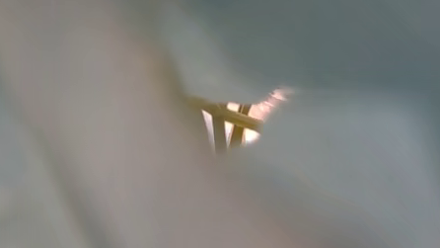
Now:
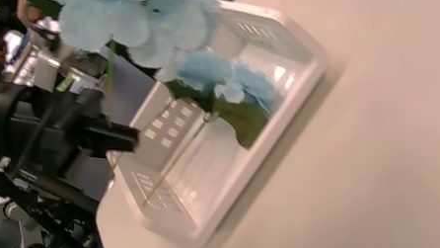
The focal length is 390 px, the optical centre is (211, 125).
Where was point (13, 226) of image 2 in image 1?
out of view
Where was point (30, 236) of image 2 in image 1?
out of view
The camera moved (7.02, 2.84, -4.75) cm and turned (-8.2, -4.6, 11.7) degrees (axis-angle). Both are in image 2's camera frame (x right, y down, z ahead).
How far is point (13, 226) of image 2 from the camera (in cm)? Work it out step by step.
Match in image 1: out of view, so can't triangulate
Depth by eye ≈ 381.9 cm
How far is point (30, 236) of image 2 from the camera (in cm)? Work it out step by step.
Match in image 1: out of view, so can't triangulate
Depth by eye ≈ 245.7 cm
